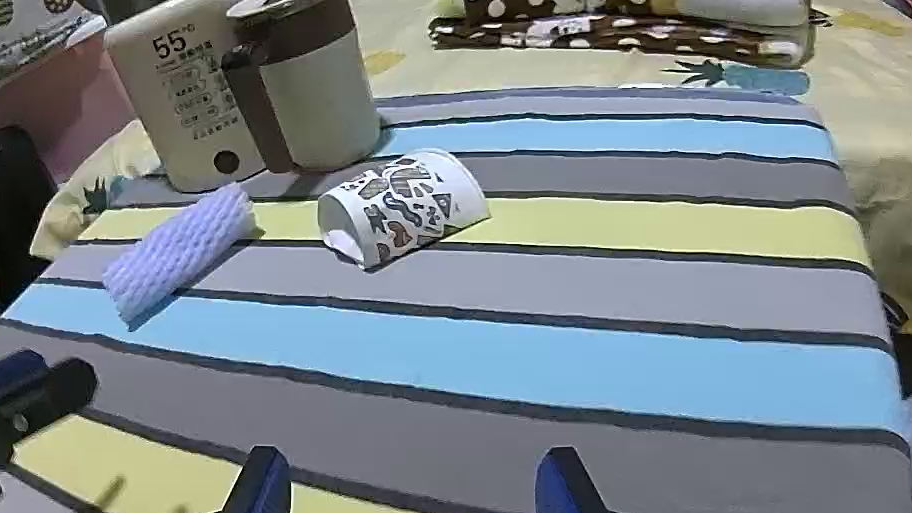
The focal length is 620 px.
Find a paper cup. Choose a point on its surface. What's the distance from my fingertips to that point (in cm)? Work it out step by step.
Where the fingertips would meet: pixel (408, 482), depth ≈ 12.9 cm
Paper cup: pixel (402, 205), depth ≈ 33.9 cm
Ahead = object depth - fingertip depth = 33.9 - 12.9 = 21.0 cm
Right of the fingertips ≈ -0.2 cm
Down from the fingertips ≈ -9.6 cm
Total distance = √(ahead² + right² + down²) = √(21.0² + (-0.2)² + (-9.6)²) = 23.1 cm
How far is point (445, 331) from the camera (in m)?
0.294
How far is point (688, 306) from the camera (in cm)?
26.2
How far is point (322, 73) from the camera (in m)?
0.403
